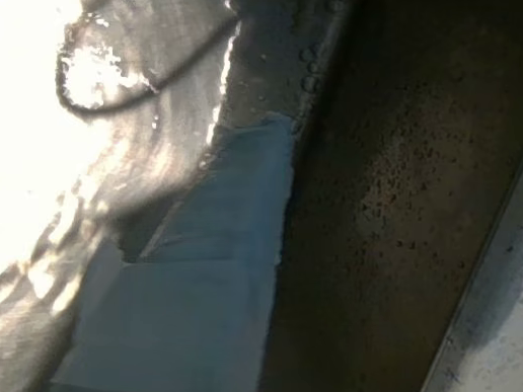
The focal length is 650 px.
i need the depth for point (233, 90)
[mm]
396 mm
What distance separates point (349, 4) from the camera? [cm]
38.7 cm
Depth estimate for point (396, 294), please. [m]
0.266 m
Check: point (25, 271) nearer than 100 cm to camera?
Yes
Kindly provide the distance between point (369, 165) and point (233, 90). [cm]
11.1 cm
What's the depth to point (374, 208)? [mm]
307 mm
